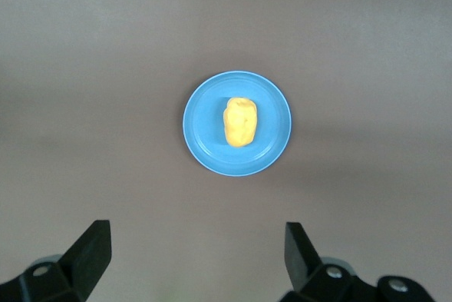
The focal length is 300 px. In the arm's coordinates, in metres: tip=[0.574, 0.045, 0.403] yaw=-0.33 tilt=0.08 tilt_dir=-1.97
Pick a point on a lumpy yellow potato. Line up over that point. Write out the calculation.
Lumpy yellow potato: at (239, 113)
Where the gripper would land: (213, 111)
Gap right in the image: about 0.045 m
Gap up in the image: about 0.004 m
Image right, in the arm's axes = (cos(yaw), sin(yaw)) = (cos(-0.33), sin(-0.33)) = (0.946, -0.324)
Image up, in the arm's axes = (-sin(yaw), cos(yaw)) = (0.324, 0.946)
Move = gap right * image right + gap up * image up = 0.045 * (0.946, -0.324) + 0.004 * (0.324, 0.946) = (0.044, -0.011) m
Goal = tip + move = (0.574, 0.045) + (0.044, -0.011) = (0.618, 0.034) m
Length of the move = sqrt(0.044^2 + (-0.011)^2) = 0.045 m
Lined up before moving (within 0.02 m)? 0.045 >= 0.02, so no
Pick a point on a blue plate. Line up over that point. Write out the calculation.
Blue plate: at (207, 144)
Where the gripper would land: (213, 111)
Gap right in the image: about -0.012 m
Gap up in the image: about -0.062 m
Image right, in the arm's axes = (cos(yaw), sin(yaw)) = (cos(-0.33), sin(-0.33)) = (0.946, -0.324)
Image up, in the arm's axes = (-sin(yaw), cos(yaw)) = (0.324, 0.946)
Move = gap right * image right + gap up * image up = -0.012 * (0.946, -0.324) + (-0.062) * (0.324, 0.946) = (-0.031, -0.055) m
Goal = tip + move = (0.574, 0.045) + (-0.031, -0.055) = (0.543, -0.010) m
Length of the move = sqrt((-0.031)^2 + (-0.055)^2) = 0.063 m
Lined up before moving (within 0.02 m)? 0.063 >= 0.02, so no
